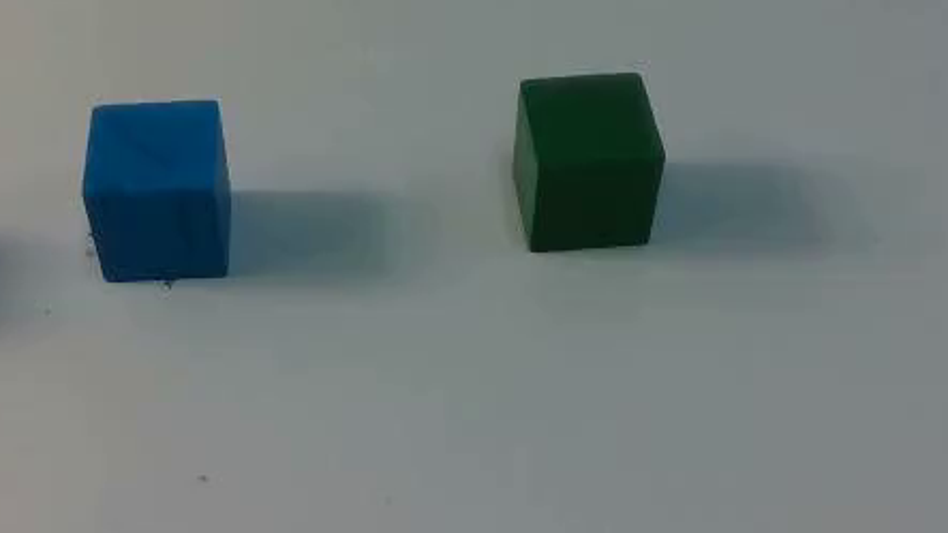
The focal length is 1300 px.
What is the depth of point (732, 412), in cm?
47.1
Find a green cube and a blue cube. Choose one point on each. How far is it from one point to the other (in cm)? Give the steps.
Green cube: pixel (589, 161), depth ≈ 48.9 cm
Blue cube: pixel (157, 191), depth ≈ 48.0 cm
Gap across the image ≈ 16.1 cm
Depth gap = 48.9 - 48.0 = 0.9 cm
Total distance = √(gap across the image² + depth gap²) = √(16.1² + 0.9²) = 16.1 cm
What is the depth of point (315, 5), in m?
0.633
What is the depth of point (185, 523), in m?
0.446
